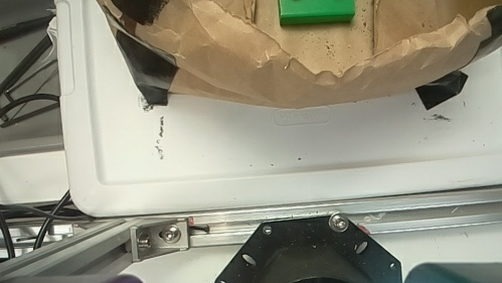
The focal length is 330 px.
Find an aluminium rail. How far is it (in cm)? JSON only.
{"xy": [232, 229], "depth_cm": 29.9}
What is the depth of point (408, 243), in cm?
30.2
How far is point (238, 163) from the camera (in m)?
0.292
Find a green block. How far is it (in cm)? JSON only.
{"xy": [315, 4], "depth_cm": 26.6}
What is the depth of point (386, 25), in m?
0.277
